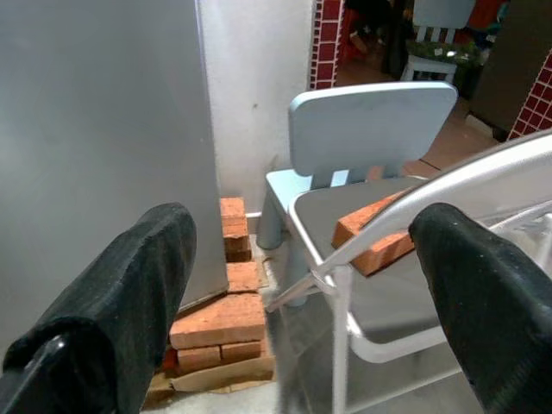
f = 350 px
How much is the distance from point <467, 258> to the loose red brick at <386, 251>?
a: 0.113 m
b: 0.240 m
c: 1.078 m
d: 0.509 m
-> d
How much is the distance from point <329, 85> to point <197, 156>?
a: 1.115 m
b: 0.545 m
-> b
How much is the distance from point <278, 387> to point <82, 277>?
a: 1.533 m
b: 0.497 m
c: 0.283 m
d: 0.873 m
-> d
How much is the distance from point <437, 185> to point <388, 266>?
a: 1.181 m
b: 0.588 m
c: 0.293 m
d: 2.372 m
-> c
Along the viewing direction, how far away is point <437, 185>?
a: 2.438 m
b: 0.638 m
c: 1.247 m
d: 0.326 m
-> d
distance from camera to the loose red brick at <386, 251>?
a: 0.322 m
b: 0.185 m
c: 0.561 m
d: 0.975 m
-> c
